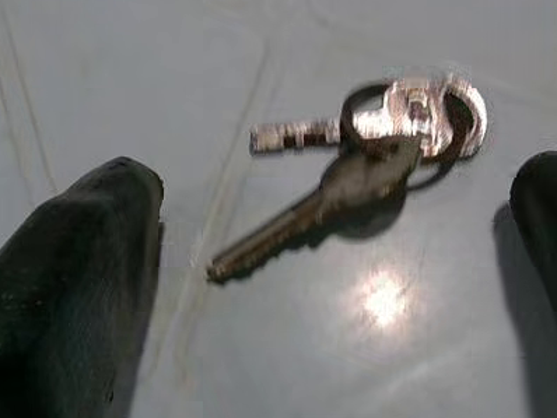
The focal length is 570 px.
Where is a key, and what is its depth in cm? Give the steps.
Pixel: (358, 179)
Edge pixels: (214, 257), (418, 147)
Size in pixels = √((418 - 214)² + (257 - 147)²) = 232 px
Real size ≈ 4.7 cm
Distance = focal length × real size / size in pixels = 570 × 4.7 / 232 = 11.5 cm
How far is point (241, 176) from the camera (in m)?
0.120
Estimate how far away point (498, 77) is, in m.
0.132
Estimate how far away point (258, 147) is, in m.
0.123
